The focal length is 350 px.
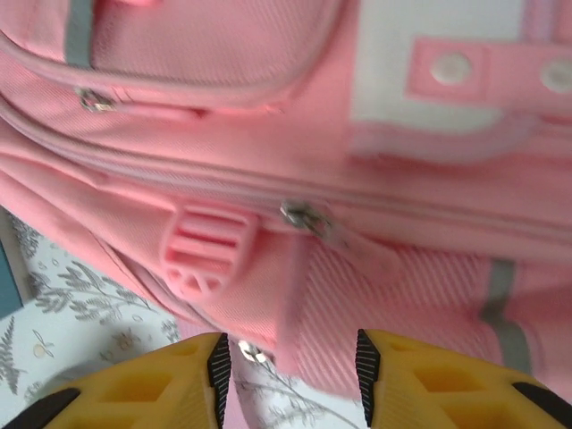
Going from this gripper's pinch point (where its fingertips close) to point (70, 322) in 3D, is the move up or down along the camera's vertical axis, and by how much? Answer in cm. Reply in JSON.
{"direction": "down", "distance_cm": 3.4}

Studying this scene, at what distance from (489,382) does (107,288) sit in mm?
216

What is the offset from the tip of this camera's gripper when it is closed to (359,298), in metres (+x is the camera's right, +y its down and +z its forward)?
(0.022, -0.008, 0.021)

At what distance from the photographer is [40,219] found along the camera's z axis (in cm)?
15.2

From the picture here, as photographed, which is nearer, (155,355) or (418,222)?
(155,355)

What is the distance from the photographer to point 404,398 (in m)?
0.060

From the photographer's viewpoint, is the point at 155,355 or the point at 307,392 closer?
the point at 155,355

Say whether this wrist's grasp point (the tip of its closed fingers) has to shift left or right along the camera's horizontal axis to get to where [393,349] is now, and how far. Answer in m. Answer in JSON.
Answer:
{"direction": "right", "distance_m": 0.023}

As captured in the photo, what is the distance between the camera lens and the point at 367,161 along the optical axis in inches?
4.66

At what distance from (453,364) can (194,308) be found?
0.098 metres

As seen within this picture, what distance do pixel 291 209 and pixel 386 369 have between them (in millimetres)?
62

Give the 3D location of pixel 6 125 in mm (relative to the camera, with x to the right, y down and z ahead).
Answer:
(-120, -38, 147)

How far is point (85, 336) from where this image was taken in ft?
0.715

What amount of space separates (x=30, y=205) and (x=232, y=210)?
96 millimetres

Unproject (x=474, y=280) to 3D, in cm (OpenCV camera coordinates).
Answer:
(6.4, 2.3, 11.9)

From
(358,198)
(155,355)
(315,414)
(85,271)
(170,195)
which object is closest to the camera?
(155,355)

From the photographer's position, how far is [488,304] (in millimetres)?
119

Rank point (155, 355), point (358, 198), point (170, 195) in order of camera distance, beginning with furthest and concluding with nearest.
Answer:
point (170, 195) → point (358, 198) → point (155, 355)

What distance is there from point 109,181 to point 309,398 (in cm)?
14.7

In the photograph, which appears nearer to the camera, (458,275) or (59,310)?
(458,275)

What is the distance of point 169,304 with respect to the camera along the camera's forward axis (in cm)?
14.8

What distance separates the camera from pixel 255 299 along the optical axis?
4.73 inches

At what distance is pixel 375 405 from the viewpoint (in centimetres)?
7.8

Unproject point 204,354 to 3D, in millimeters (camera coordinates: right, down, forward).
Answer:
(-18, 31, 76)

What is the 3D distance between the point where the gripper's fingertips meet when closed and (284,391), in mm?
114

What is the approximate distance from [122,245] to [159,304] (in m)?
0.032

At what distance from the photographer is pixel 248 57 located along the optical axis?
0.375 feet
